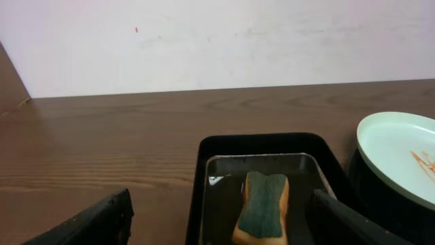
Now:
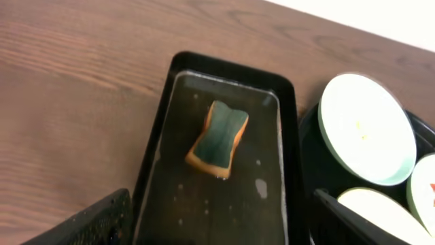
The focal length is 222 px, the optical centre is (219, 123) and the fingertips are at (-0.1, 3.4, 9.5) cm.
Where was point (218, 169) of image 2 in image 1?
[272, 241]
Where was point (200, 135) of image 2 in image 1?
[242, 210]
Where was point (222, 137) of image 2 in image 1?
[266, 204]
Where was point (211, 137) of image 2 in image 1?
[253, 208]
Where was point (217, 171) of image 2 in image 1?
[270, 243]
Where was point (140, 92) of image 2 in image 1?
[175, 184]
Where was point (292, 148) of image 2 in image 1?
[350, 199]
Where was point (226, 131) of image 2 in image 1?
[268, 197]
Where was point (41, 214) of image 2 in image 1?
out of view
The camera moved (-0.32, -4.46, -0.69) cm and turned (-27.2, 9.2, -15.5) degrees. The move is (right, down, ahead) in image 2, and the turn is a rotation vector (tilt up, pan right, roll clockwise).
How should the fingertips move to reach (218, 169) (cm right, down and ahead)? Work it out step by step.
Match in image 1: (272, 241)
Lens distortion: small
Corrected for the turn = (272, 241) rotated by (27.2, -9.2, 15.5) degrees = (216, 130)
Parallax in y = 130 - 169 = -39 px
Pixels from centre = 130 - 123 = 7 px
Depth = (focal length × move down - pixels from centre × move ahead) / parallax = (222 × (-4.46) - 7 × (-0.69)) / (-39) = (-990.12 - (-4.83)) / (-39) = -985.29 / (-39) = 25.3 cm
Right of the camera = (x - centre x) × depth / focal length = (218 - 219) × 25.3 / 222 = -0.1 cm
Down from the camera = (y - centre y) × depth / focal length = (169 - 123) × 25.3 / 222 = 5.2 cm
Offset = (right, down, depth) - fingertips = (-0.1, 5.2, 25.3) - (-0.1, 3.4, 9.5) = (0.0, 1.8, 15.8) cm
Between the fingers? no
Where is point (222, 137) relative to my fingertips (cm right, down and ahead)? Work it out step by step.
Match in image 1: (266, 204)
Lens distortion: small
Corrected for the turn = (266, 204) rotated by (27.2, -9.2, 15.5) degrees = (220, 100)
Parallax in y = 100 - 137 = -37 px
Pixels from centre = 100 - 123 = -23 px
Depth = (focal length × move down - pixels from centre × move ahead) / parallax = (222 × (-4.46) - (-23) × (-0.69)) / (-37) = (-990.12 - 15.87) / (-37) = -1005.99 / (-37) = 27.2 cm
Right of the camera = (x - centre x) × depth / focal length = (222 - 219) × 27.2 / 222 = 0.4 cm
Down from the camera = (y - centre y) × depth / focal length = (137 - 123) × 27.2 / 222 = 1.7 cm
Offset = (right, down, depth) - fingertips = (0.4, 1.7, 27.2) - (-0.1, 3.4, 9.5) = (0.5, -1.7, 17.7) cm
Between the fingers? no
